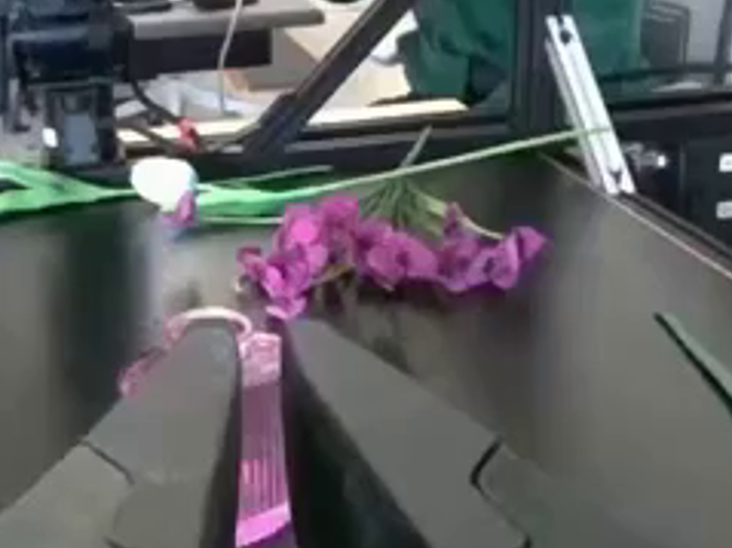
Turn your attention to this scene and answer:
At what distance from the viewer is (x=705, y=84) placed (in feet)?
3.012

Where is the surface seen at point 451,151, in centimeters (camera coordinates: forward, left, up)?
(80.1, -6.4, 9.7)

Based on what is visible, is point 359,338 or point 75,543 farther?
point 359,338

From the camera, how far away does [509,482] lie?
73mm

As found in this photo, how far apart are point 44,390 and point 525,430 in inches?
8.82

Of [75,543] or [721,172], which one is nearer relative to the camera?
[75,543]

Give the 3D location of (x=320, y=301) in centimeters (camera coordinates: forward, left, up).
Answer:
(56.5, 2.8, -1.5)

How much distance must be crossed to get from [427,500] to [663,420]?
0.414 meters

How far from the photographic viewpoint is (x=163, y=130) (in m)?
0.796

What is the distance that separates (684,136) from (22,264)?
0.535m

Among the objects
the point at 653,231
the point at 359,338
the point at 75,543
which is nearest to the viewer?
the point at 75,543

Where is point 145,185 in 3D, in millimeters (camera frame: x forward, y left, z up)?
(694, 158, 63)

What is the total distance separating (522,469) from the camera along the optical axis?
7.6 cm

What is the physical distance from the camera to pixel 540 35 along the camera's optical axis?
792 millimetres

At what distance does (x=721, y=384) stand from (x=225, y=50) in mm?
739

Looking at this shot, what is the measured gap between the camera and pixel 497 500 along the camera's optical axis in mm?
70

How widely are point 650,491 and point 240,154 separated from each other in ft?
1.417

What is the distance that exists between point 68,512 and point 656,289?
1.816 ft

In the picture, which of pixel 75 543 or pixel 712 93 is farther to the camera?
pixel 712 93

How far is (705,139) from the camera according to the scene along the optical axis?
85.4cm

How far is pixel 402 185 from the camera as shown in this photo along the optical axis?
692mm

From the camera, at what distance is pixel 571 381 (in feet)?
1.624

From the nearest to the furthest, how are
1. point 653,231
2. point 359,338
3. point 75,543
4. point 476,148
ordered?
1. point 75,543
2. point 359,338
3. point 653,231
4. point 476,148
